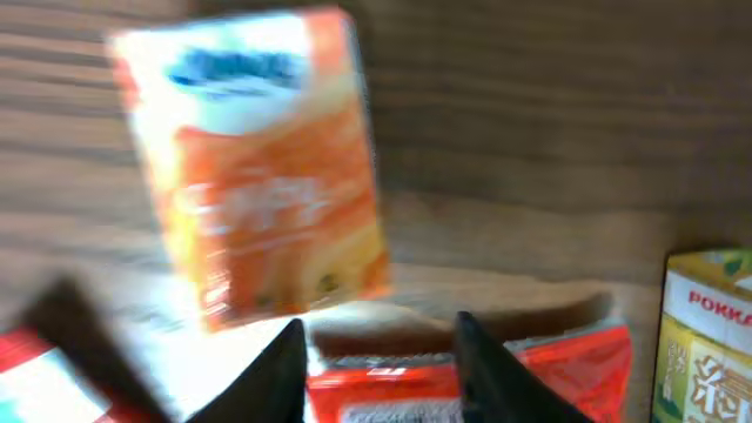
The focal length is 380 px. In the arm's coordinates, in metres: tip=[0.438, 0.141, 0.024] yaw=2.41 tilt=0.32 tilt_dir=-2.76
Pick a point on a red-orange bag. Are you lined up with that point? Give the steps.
Red-orange bag: at (411, 385)
Going straight down, the gripper lands at: (357, 298)
Offset right in the image ~ 0.016 m
Offset up in the image ~ -0.024 m
Image right, in the arm's axes = (cos(yaw), sin(yaw)) = (cos(2.41), sin(2.41)) = (-0.744, 0.668)
Image up, in the arm's axes = (-sin(yaw), cos(yaw)) = (-0.668, -0.744)
Move = offset right * image right + offset up * image up = 0.016 * (-0.744, 0.668) + (-0.024) * (-0.668, -0.744) = (0.004, 0.029) m
New position = tip + move = (0.438, 0.141) + (0.004, 0.029) = (0.442, 0.170) m
Distance to move = sqrt(0.004**2 + 0.029**2) = 0.029 m
Lined up (within 0.02 m)? 0.029 >= 0.02, so no
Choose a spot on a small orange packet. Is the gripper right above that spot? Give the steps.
Small orange packet: at (264, 166)
Going straight down, the gripper lands at: (357, 298)
Offset right in the image ~ -0.025 m
Offset up in the image ~ 0.045 m
Image right, in the arm's axes = (cos(yaw), sin(yaw)) = (cos(2.41), sin(2.41)) = (-0.744, 0.668)
Image up, in the arm's axes = (-sin(yaw), cos(yaw)) = (-0.668, -0.744)
Move = offset right * image right + offset up * image up = -0.025 * (-0.744, 0.668) + 0.045 * (-0.668, -0.744) = (-0.011, -0.050) m
New position = tip + move = (0.438, 0.141) + (-0.011, -0.050) = (0.427, 0.091) m
Distance to move = sqrt((-0.011)**2 + (-0.050)**2) = 0.051 m
Lined up (within 0.02 m)? 0.051 >= 0.02, so no
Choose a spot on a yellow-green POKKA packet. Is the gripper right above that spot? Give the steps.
Yellow-green POKKA packet: at (711, 342)
Going straight down, the gripper lands at: (357, 298)
Offset right in the image ~ 0.116 m
Offset up in the image ~ -0.013 m
Image right, in the arm's axes = (cos(yaw), sin(yaw)) = (cos(2.41), sin(2.41)) = (-0.744, 0.668)
Image up, in the arm's axes = (-sin(yaw), cos(yaw)) = (-0.668, -0.744)
Move = offset right * image right + offset up * image up = 0.116 * (-0.744, 0.668) + (-0.013) * (-0.668, -0.744) = (-0.078, 0.087) m
New position = tip + move = (0.438, 0.141) + (-0.078, 0.087) = (0.360, 0.228) m
Distance to move = sqrt((-0.078)**2 + 0.087**2) = 0.117 m
Lined up (within 0.02 m)? 0.117 >= 0.02, so no
